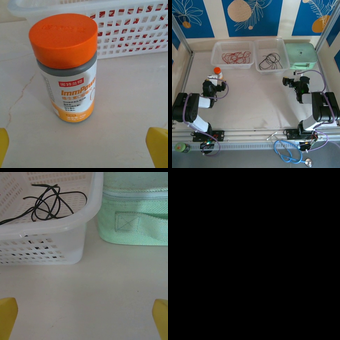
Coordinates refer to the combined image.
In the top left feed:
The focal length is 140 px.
<question>What's the camera depth reading for the orange-capped supplement bottle at pixel [67, 70]?</question>
<answer>9.8 centimetres</answer>
<question>What's the camera depth reading for point [146, 115]?</question>
<answer>17.1 centimetres</answer>
<question>What's the camera depth reading for point [91, 11]?</question>
<answer>13.8 centimetres</answer>
<question>What's the camera depth reading for point [18, 122]?</question>
<answer>16.6 centimetres</answer>
<question>What's the camera depth reading for point [101, 102]?</question>
<answer>18.3 centimetres</answer>
